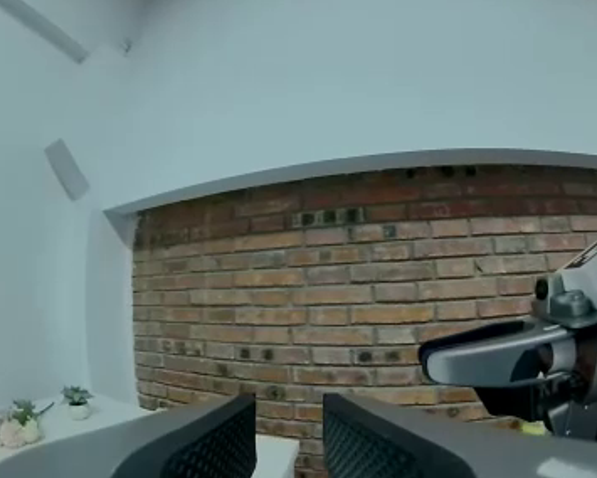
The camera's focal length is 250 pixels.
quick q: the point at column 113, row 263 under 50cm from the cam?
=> no
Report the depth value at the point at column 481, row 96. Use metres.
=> Looks like 0.572m.
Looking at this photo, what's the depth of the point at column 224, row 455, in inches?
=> It's about 2.9in away.
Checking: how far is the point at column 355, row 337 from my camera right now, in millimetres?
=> It's roughly 661mm from the lens.
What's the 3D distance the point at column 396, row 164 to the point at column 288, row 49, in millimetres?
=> 517mm or so.
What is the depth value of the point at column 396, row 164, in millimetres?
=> 654mm from the camera.
